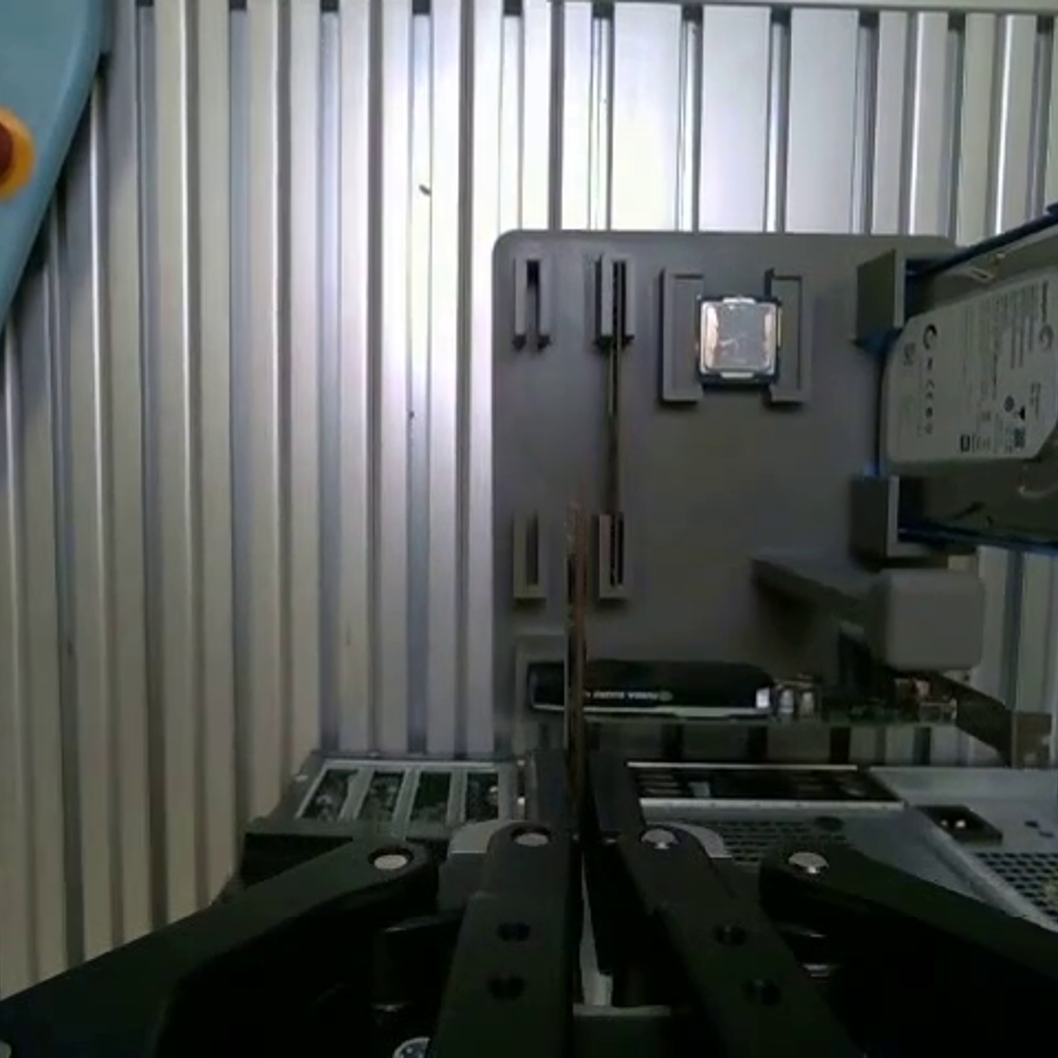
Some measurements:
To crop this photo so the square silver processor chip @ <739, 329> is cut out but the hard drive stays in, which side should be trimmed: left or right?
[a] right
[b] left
b
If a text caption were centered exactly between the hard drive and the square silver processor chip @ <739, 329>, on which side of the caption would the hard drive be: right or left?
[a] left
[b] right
b
